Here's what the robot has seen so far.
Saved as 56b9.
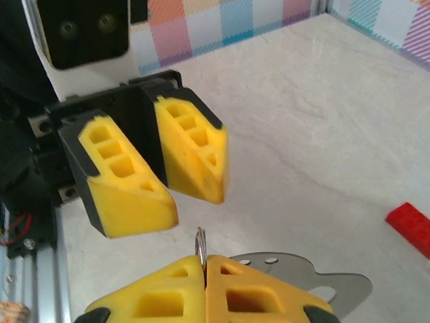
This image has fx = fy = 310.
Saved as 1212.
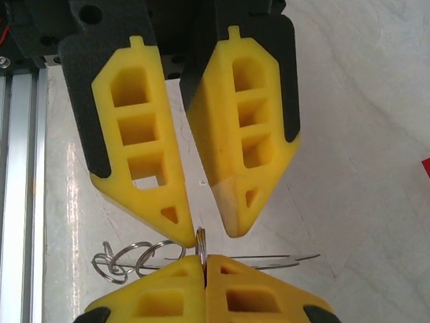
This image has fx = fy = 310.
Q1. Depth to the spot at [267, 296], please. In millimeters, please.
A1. Maybe 71 mm.

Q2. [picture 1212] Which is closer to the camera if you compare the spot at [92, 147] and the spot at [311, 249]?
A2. I'd say the spot at [92, 147].

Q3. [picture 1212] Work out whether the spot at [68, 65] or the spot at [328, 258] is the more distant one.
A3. the spot at [328, 258]

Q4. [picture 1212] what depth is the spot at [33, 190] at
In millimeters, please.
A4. 308 mm, roughly.

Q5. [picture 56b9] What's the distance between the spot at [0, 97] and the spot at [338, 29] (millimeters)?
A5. About 721 mm.

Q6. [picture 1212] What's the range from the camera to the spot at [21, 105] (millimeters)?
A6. The depth is 336 mm.

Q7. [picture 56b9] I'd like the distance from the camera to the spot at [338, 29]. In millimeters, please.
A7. Estimated at 733 mm.

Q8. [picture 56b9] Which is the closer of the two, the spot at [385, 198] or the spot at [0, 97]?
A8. The spot at [0, 97] is nearer.

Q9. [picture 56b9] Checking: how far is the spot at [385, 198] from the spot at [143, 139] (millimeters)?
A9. Roughly 373 mm.

